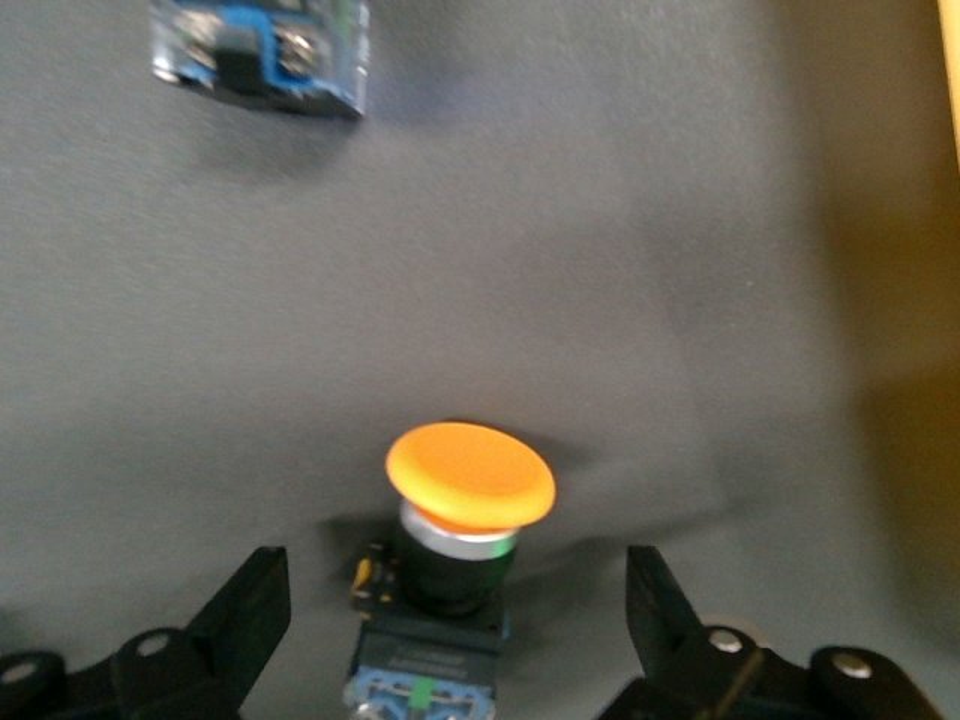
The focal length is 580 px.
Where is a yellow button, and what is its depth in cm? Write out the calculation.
Location: (471, 479)
Edge pixels: (385, 466), (553, 490)
Apparent span = √((553 − 385)² + (490 − 466)²) = 170 px
Real span ≈ 3.9 cm
Depth = focal length × real span ÷ apparent span = 580 × 3.9 ÷ 170 = 13.3 cm
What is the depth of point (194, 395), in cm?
15.0
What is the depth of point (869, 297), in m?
0.145
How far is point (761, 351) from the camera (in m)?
0.150
